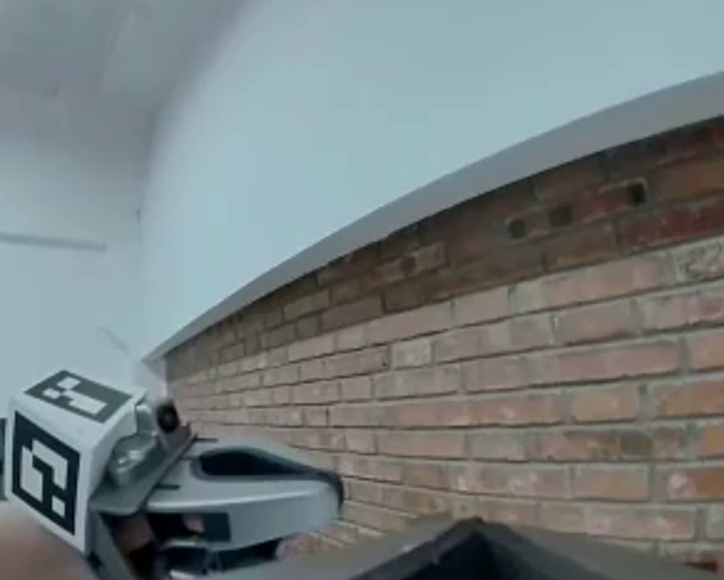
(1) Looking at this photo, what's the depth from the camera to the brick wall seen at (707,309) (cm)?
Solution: ~32.6 cm.
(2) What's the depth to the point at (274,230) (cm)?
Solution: ~88.5 cm.
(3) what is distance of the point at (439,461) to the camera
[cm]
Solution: ~63.6 cm.
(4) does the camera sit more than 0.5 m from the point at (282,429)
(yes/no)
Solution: Yes.
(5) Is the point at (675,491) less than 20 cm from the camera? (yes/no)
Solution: No.
